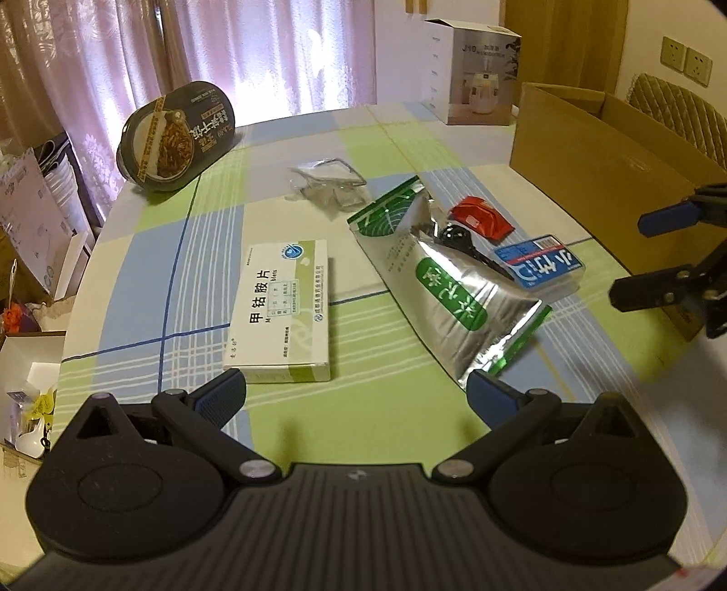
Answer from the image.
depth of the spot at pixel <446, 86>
47.7 cm

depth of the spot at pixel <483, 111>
50.7 cm

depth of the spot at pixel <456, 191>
38.0 cm

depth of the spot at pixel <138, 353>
23.9 cm

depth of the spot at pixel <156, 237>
34.0 cm

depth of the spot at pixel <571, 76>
62.6 cm

